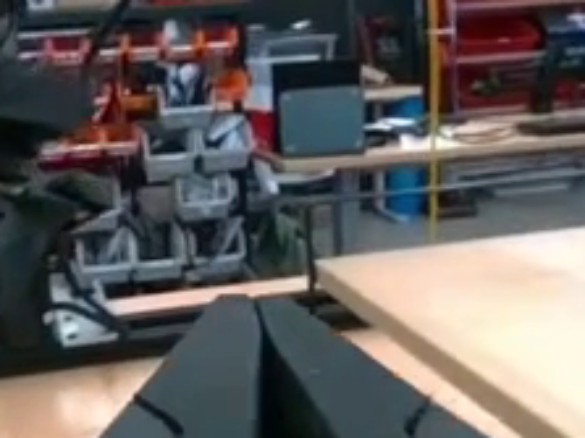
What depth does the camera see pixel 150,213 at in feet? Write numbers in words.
Eight feet.
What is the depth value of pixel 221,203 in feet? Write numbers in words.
Eight feet.
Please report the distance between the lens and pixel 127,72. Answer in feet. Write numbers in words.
Seven feet.
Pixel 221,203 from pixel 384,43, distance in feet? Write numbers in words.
Eight feet.
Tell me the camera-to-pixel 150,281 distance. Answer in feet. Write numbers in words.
Eight feet.
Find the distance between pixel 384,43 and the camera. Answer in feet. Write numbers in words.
Fifteen feet.
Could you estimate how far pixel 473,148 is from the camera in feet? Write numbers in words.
Eight feet.
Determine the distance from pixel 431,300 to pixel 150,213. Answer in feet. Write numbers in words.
Six feet.
